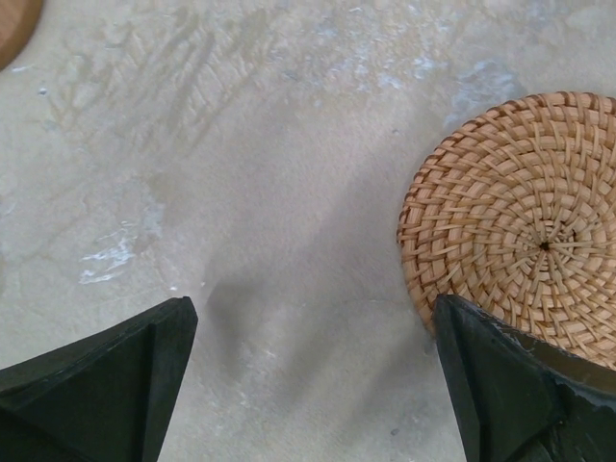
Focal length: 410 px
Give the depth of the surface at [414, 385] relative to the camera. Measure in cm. The camera is 15.6cm from the surface at [414, 385].
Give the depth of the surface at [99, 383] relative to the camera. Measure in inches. 3.6in from the camera.
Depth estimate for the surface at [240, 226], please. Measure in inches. The camera is 6.4in from the surface at [240, 226].
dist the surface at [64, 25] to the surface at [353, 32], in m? Around 0.114m, point to point.
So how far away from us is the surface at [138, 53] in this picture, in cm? 16.6cm.
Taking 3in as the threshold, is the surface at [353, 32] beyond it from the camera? yes
